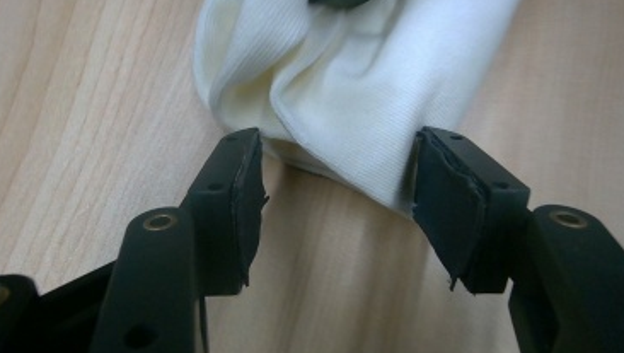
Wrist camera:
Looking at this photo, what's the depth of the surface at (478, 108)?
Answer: The camera is 4.8 inches from the surface at (478, 108).
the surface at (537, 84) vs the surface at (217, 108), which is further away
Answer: The surface at (537, 84), I'd say.
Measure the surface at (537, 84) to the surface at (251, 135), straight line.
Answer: It comes to 3.9 inches.
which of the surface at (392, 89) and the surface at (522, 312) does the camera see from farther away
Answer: The surface at (392, 89) is further.
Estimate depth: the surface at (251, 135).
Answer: Close to 3.7 inches.
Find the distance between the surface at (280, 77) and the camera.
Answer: 3.6 inches.
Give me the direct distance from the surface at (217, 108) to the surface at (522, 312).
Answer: It's about 3.3 inches.
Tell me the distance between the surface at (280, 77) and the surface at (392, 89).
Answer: It's about 1.1 inches.
